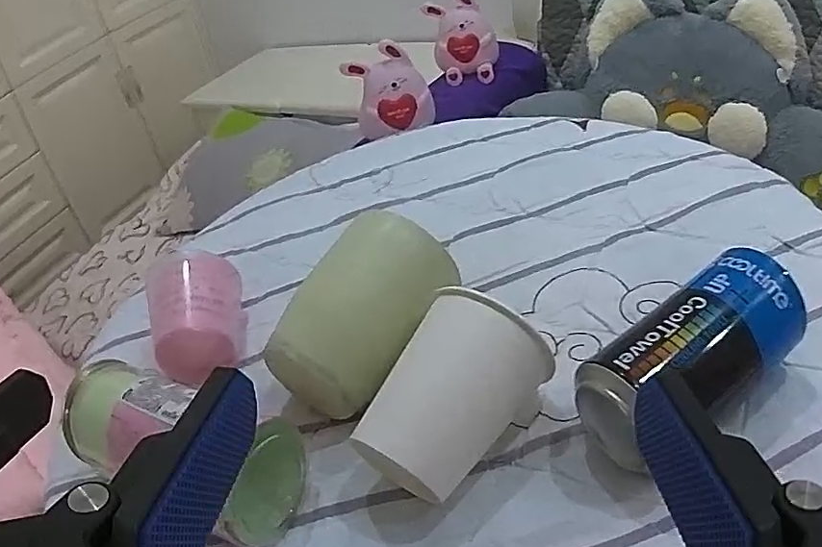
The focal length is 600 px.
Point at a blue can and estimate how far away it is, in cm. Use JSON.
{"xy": [739, 313], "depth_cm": 24.2}
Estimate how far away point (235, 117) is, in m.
1.47
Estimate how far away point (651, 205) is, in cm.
41.5
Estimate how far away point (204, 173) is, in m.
1.36
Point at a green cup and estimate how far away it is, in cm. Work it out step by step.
Position in the image: (354, 313)
Endpoints: (295, 396), (421, 229)
Apparent size = sqrt((421 - 295)**2 + (396 - 229)**2) = 209 px
Actual size ~ 11.6 cm
Distance from the camera = focal length * actual size / apparent size = 600 * 11.6 / 209 = 33.3 cm
